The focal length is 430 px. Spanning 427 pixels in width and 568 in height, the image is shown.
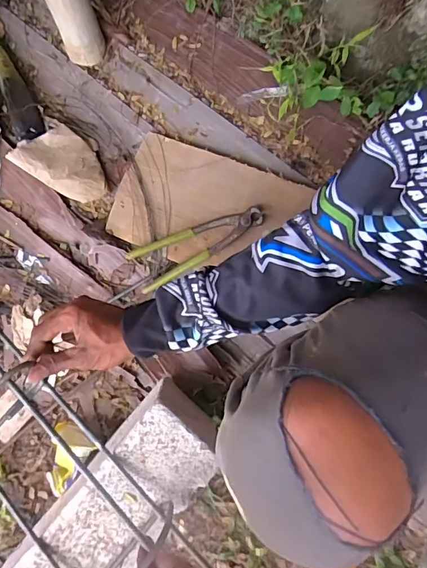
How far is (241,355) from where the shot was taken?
26.23 inches

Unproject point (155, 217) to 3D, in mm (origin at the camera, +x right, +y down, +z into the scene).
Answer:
(-95, -110, 684)

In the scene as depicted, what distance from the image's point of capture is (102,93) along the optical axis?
0.697 metres

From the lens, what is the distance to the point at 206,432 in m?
0.657

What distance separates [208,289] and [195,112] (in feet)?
1.256

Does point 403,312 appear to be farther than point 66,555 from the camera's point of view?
No

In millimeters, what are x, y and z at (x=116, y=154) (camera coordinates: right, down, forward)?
(-164, -219, 698)

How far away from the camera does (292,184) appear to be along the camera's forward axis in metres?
0.650

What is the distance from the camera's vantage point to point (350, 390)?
259 millimetres

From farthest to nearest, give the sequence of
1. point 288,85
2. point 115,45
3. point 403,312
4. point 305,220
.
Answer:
point 115,45 > point 288,85 > point 305,220 > point 403,312

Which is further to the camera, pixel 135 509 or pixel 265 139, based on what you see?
pixel 265 139

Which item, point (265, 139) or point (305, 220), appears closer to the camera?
point (305, 220)

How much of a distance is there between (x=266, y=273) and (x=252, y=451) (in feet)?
0.653

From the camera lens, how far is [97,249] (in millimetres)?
702

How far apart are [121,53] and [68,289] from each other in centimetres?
41.7

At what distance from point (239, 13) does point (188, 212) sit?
13.48 inches

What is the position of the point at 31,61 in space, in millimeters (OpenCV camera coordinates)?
(-320, -391, 705)

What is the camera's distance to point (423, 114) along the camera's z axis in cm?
28.0

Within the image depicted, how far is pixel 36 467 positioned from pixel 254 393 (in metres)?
0.528

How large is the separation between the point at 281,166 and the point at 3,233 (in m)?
0.480

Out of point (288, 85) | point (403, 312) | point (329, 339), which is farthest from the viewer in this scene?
point (288, 85)

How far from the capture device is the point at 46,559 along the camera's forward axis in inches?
18.25

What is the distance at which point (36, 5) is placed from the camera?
70.8 cm
